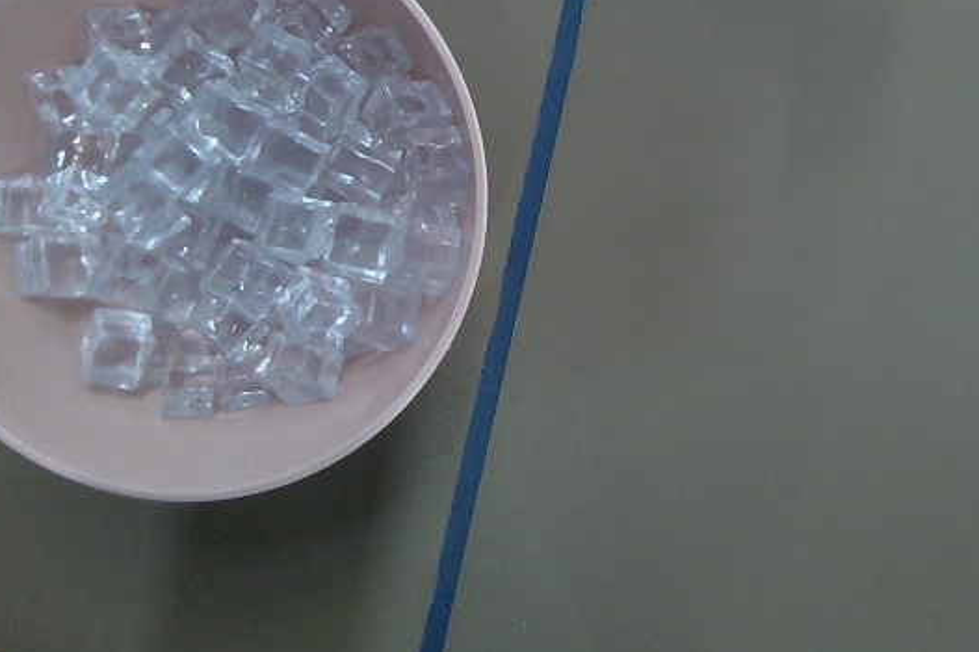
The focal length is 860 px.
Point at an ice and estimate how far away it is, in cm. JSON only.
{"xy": [117, 342], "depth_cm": 33.2}
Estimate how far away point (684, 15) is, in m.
0.38
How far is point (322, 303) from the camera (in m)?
0.33
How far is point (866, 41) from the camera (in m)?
0.38
